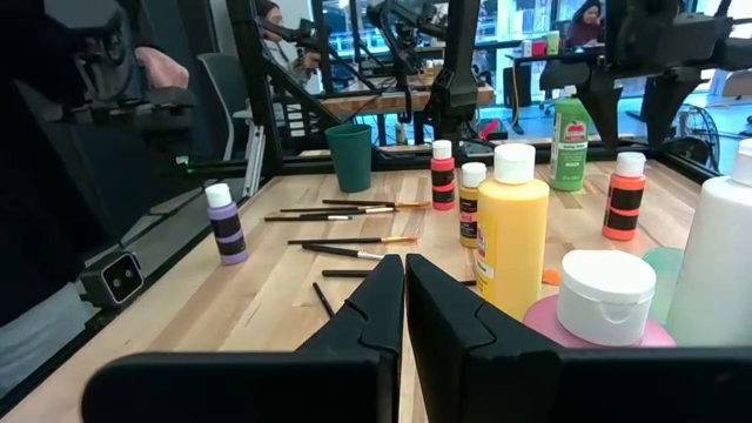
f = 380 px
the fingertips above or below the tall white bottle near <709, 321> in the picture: above
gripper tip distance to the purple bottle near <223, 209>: 39.7 cm
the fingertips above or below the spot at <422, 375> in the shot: above
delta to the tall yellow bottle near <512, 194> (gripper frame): right: 8.3 cm, down: 2.5 cm and forward: 15.1 cm
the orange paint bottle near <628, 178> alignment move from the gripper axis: right: 26.9 cm and down: 5.8 cm
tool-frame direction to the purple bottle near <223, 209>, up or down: down
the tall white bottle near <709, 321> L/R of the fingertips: right
